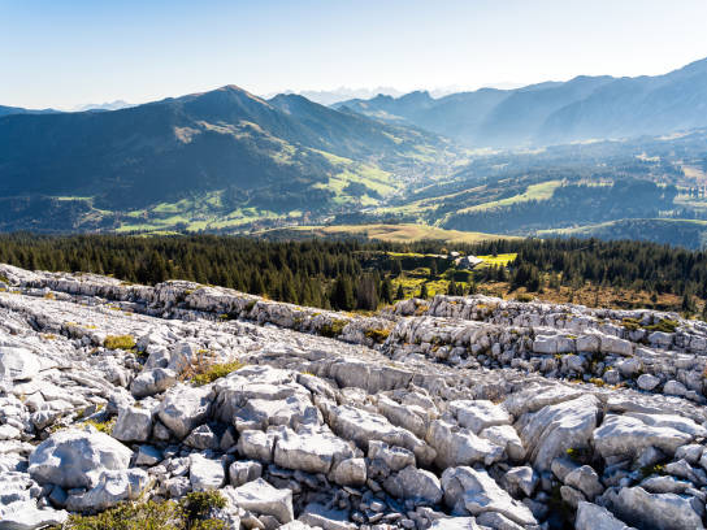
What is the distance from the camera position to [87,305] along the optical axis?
5300cm

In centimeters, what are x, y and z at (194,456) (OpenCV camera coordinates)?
(-581, 702, 1381)

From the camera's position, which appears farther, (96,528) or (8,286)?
(8,286)

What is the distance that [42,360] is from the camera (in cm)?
1977

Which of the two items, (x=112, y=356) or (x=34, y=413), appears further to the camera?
(x=112, y=356)

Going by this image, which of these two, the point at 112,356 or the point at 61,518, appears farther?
the point at 112,356

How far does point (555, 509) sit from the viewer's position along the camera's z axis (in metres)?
12.5

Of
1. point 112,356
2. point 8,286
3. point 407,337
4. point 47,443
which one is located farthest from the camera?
point 8,286

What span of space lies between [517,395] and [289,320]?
3550 cm

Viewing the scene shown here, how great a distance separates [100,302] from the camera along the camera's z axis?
57998 mm

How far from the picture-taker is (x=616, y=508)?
1178 cm

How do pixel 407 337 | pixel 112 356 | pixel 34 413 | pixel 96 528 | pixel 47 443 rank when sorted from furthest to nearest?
pixel 407 337
pixel 112 356
pixel 34 413
pixel 47 443
pixel 96 528

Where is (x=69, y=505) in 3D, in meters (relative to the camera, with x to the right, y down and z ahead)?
(-8.47, 7.21, 11.20)

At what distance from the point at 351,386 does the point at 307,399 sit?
19.2ft

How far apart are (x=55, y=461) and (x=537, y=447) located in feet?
55.4

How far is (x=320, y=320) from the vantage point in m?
48.6

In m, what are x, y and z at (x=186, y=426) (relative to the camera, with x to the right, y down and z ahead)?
(-6.75, 6.56, 15.27)

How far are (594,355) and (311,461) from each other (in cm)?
2574

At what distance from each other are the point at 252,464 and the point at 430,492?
247 inches

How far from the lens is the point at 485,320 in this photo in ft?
162

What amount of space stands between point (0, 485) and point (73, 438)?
2.06 m

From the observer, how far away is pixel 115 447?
13302mm

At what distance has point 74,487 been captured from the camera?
470 inches
